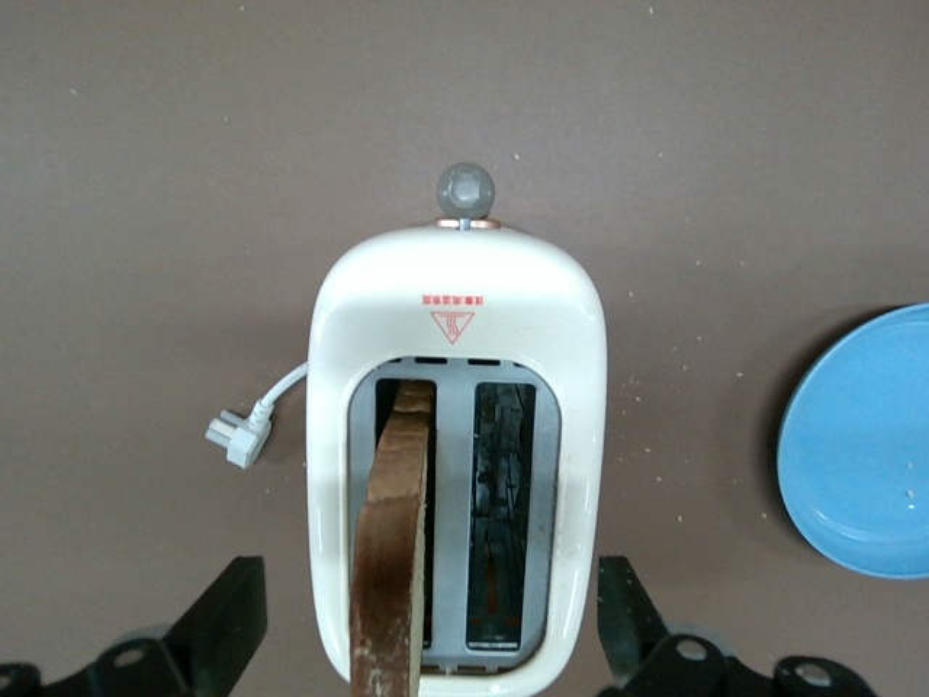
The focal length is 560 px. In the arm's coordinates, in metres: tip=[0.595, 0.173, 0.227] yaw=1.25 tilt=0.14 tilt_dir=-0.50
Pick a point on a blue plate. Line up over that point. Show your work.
Blue plate: pixel (852, 449)
Going straight down, the gripper lands at: (449, 458)
Gap right in the image ≈ 0.278 m
Gap up in the image ≈ -0.064 m
Image right, in the arm's axes = (cos(yaw), sin(yaw)) = (cos(1.25), sin(1.25)) = (0.315, 0.949)
Image up, in the arm's axes = (-sin(yaw), cos(yaw)) = (-0.949, 0.315)
Move = gap right * image right + gap up * image up = 0.278 * (0.315, 0.949) + (-0.064) * (-0.949, 0.315) = (0.148, 0.244) m
Goal = tip + move = (0.595, 0.173) + (0.148, 0.244) = (0.743, 0.417) m
Distance to move = sqrt(0.148^2 + 0.244^2) = 0.285 m
Lined up already (within 0.02 m)? 0.285 >= 0.02, so no
